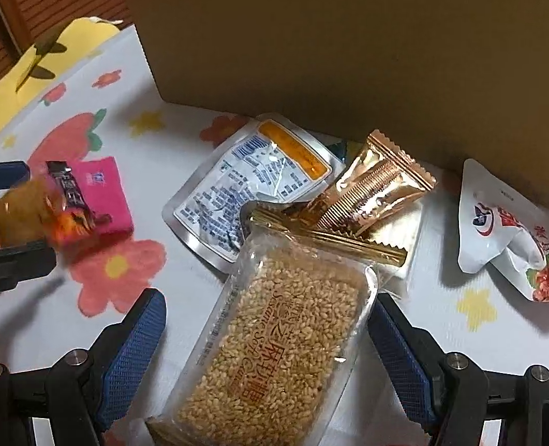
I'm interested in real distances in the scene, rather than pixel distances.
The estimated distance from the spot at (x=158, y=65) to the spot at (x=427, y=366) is 0.22 metres.
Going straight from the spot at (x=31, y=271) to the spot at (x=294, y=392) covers 0.13 metres.
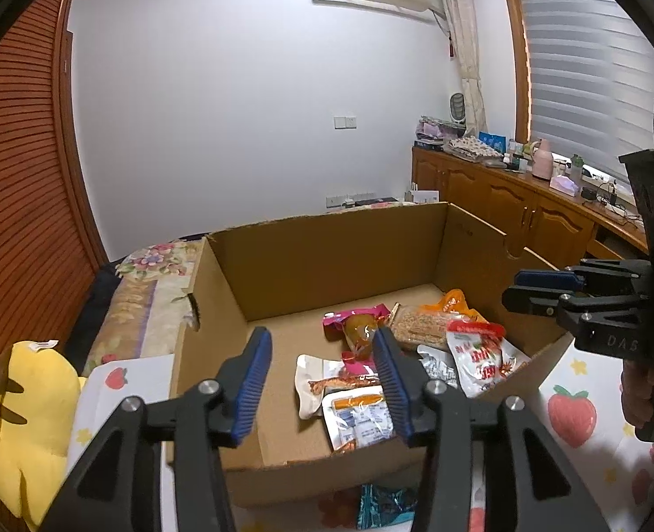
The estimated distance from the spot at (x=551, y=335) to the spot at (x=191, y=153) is 1.94 metres.
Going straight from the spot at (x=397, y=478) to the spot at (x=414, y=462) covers 0.02 metres.
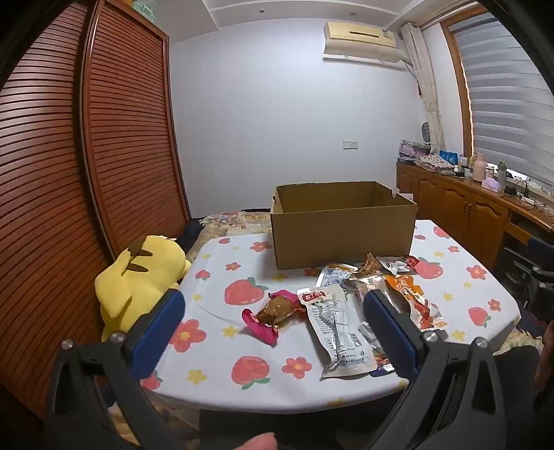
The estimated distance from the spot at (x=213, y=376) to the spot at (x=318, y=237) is 0.30 metres.
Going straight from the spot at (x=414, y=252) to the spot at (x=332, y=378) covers 0.36 metres.
